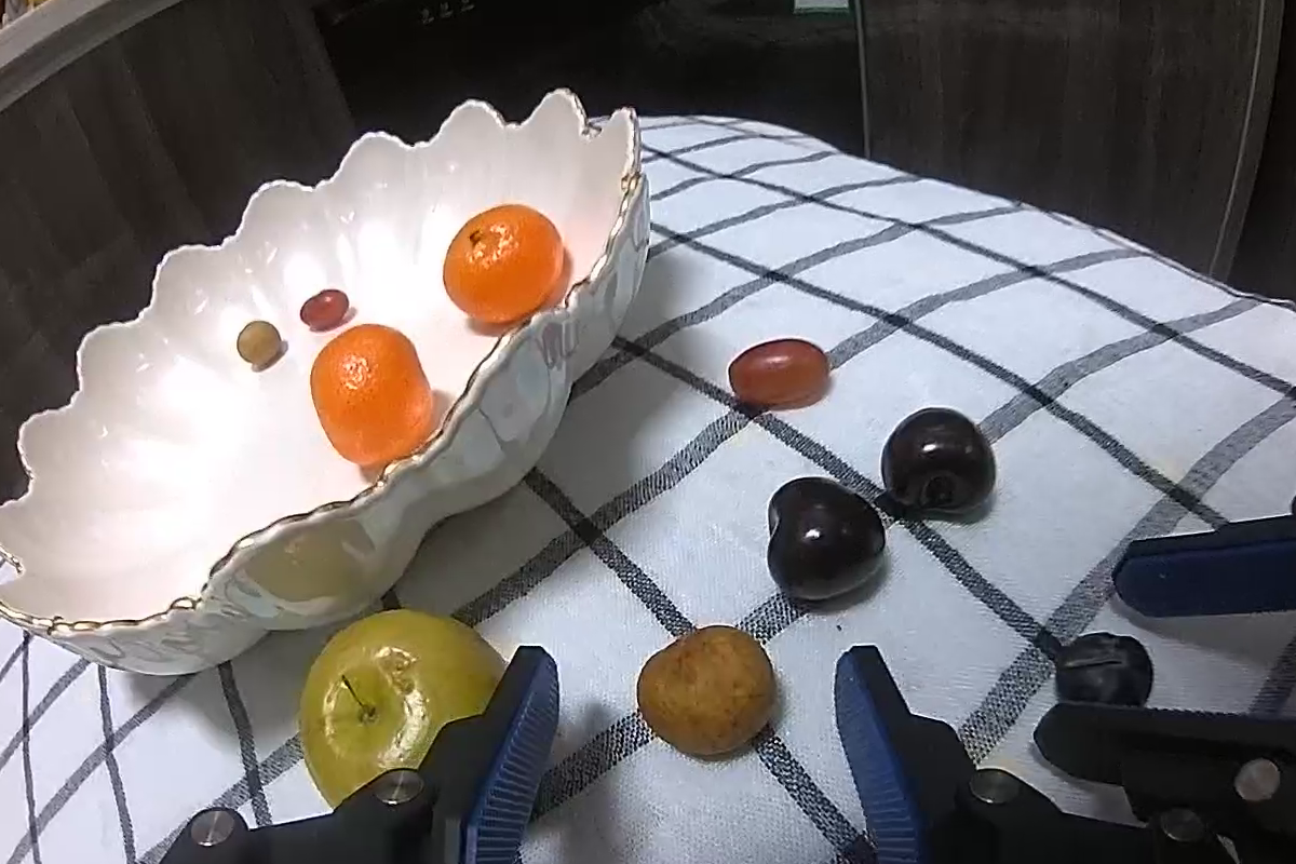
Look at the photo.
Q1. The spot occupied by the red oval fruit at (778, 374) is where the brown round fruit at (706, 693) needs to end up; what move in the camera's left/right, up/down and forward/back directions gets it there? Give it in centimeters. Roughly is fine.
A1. 2 cm to the right; 7 cm up; 7 cm forward

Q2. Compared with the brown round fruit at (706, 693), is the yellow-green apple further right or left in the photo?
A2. left

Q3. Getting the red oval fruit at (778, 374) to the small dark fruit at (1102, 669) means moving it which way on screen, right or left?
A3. right

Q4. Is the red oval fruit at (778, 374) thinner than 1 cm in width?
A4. no

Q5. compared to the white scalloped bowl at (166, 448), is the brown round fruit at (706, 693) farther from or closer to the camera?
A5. closer

